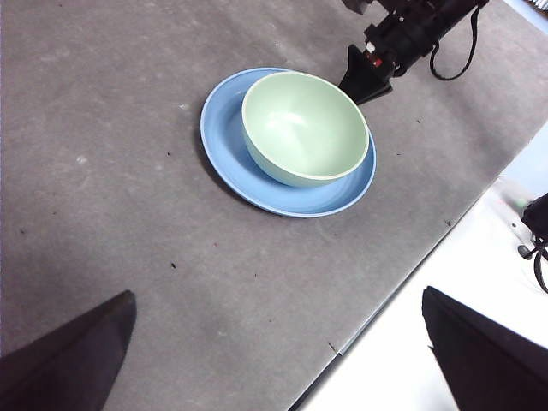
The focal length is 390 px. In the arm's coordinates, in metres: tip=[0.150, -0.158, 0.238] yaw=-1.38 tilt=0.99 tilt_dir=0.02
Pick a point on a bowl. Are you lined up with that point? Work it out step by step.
Bowl: pixel (304, 128)
Where the gripper would land, going straight down: (211, 404)
Offset right in the picture ≈ 0.078 m
Offset up in the picture ≈ 0.294 m
Picture right, in the arm's axes = (cos(yaw), sin(yaw)) = (cos(-1.38), sin(-1.38)) = (0.190, -0.982)
Picture up, in the arm's axes = (-sin(yaw), cos(yaw)) = (0.982, 0.190)
Move = offset right × picture right + offset up × picture up = 0.078 × (0.190, -0.982) + 0.294 × (0.982, 0.190) = (0.304, -0.021) m
New position = tip + move = (0.150, -0.158) + (0.304, -0.021) = (0.454, -0.179) m
Length of the move = √(0.304² + (-0.021)²) = 0.305 m
Lined up (within 0.02 m)? 0.305 ≥ 0.02, so no
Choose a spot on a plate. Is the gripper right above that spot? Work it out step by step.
Plate: pixel (224, 142)
Where the gripper would land, going straight down: (211, 404)
Offset right in the picture ≈ -0.013 m (measured in the arm's xy plane; from this camera angle, the point appears right of the landing spot)
Offset up in the picture ≈ 0.252 m
Picture right, in the arm's axes = (cos(yaw), sin(yaw)) = (cos(-1.38), sin(-1.38)) = (0.190, -0.982)
Picture up, in the arm's axes = (-sin(yaw), cos(yaw)) = (0.982, 0.190)
Move = offset right × picture right + offset up × picture up = -0.013 × (0.190, -0.982) + 0.252 × (0.982, 0.190) = (0.245, 0.061) m
New position = tip + move = (0.150, -0.158) + (0.245, 0.061) = (0.395, -0.097) m
Length of the move = √(0.245² + 0.061²) = 0.252 m
Lined up (within 0.02 m)? 0.252 ≥ 0.02, so no
